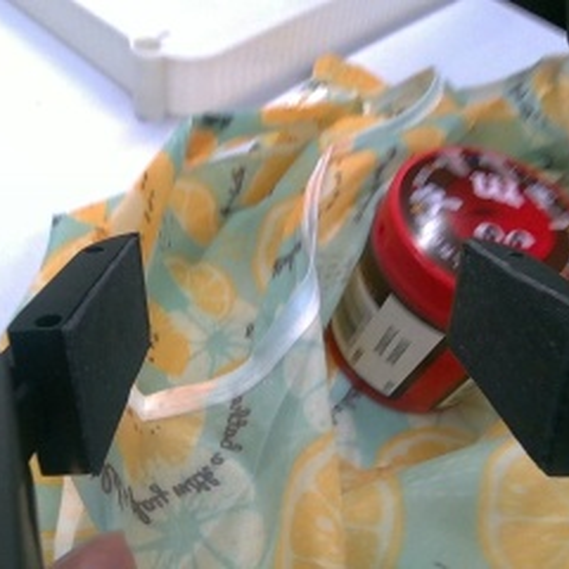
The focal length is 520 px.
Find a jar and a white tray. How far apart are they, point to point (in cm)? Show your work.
Jar: at (465, 195), depth ≈ 14.9 cm
White tray: at (200, 55), depth ≈ 23.6 cm
Offset across the image ≈ 11.9 cm
Depth offset = 23.6 − 14.9 = 8.7 cm
Total distance = √(offset across the image² + depth offset²) = √(11.9² + 8.7²) = 14.7 cm
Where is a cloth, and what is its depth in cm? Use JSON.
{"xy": [295, 477], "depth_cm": 10.9}
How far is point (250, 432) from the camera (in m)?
0.117
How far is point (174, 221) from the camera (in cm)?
19.5
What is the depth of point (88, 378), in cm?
7.8
